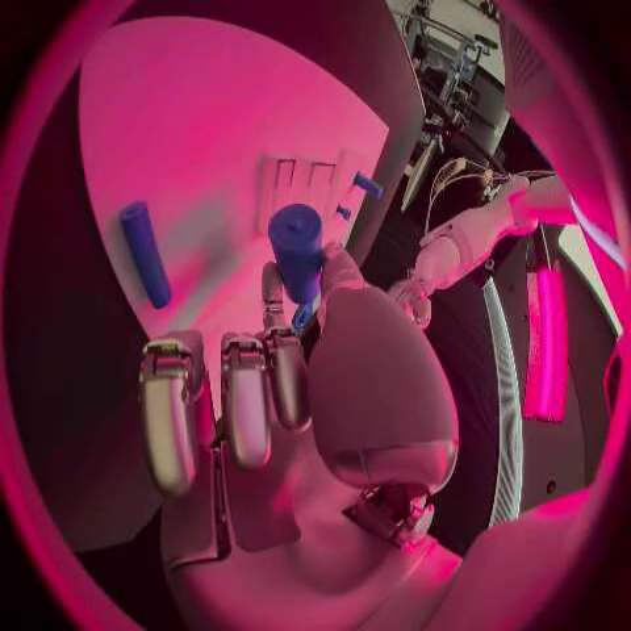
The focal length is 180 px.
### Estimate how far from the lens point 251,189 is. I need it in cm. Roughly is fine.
roughly 11 centimeters

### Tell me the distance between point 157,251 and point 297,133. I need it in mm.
roughly 122 millimeters

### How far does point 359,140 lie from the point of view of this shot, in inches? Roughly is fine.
roughly 7 inches

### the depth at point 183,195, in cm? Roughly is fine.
roughly 8 centimeters

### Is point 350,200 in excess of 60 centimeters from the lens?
no

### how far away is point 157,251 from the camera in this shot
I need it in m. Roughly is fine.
roughly 0.07 meters

